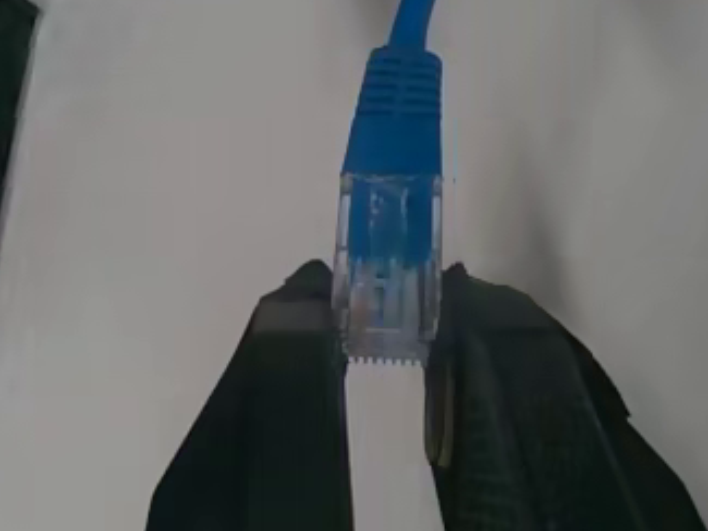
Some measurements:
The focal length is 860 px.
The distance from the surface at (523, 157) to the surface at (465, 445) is 0.09 m.
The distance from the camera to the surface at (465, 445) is 0.08 m.
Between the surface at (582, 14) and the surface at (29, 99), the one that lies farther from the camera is the surface at (29, 99).
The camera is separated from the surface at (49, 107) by 0.31 m.
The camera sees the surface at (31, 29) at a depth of 0.35 m.
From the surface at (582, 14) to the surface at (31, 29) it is 0.27 m.
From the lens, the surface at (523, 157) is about 0.16 m away.
